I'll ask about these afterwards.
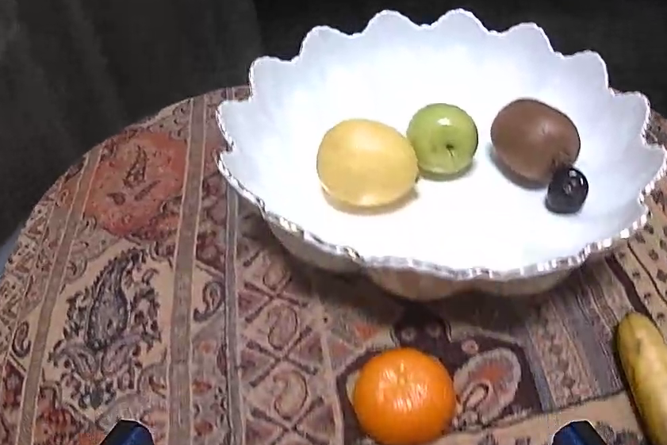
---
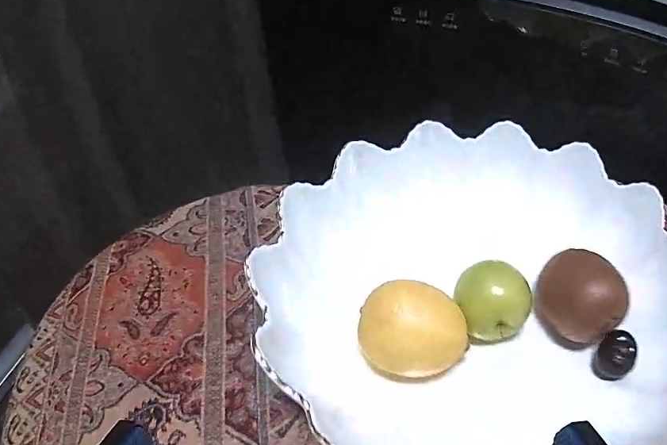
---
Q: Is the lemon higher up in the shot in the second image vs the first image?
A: No.
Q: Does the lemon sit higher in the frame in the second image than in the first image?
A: No.
